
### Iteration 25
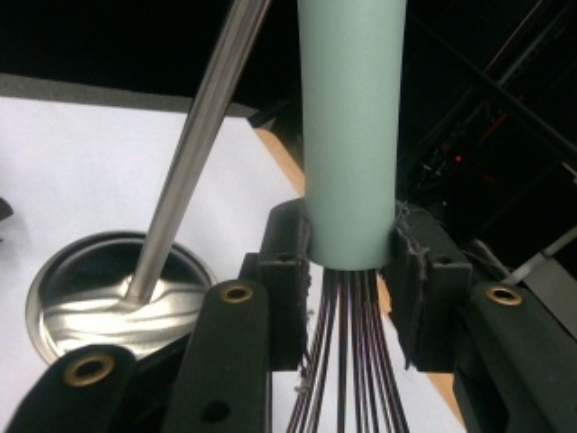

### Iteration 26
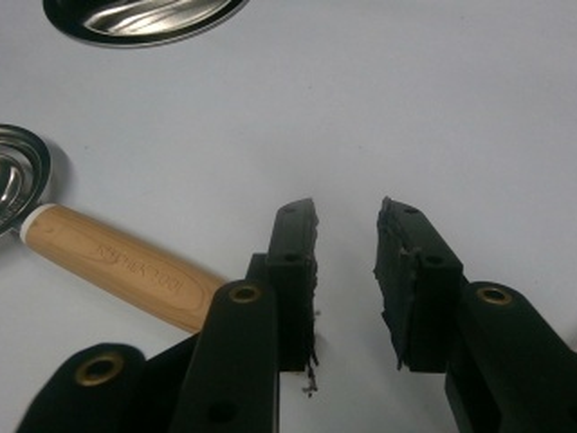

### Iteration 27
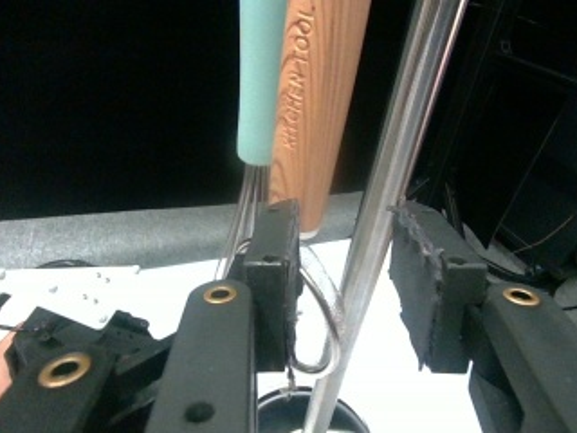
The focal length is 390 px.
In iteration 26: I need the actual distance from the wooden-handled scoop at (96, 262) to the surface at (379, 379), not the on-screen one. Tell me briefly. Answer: It's about 11 cm.
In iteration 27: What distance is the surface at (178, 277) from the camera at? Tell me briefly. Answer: That's 49 cm.
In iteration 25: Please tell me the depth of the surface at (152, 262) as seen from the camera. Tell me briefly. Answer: Roughly 28 cm.
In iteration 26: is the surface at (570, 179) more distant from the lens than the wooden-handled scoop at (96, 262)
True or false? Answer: true
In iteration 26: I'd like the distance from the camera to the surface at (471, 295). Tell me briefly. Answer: Its depth is about 7 cm.
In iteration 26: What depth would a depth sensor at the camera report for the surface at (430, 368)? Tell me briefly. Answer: Maybe 8 cm.
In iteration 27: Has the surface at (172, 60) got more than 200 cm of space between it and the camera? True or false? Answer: false
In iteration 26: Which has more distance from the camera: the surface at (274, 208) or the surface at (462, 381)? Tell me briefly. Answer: That would be the surface at (274, 208).
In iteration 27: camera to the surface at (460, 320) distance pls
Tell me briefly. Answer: About 7 cm.
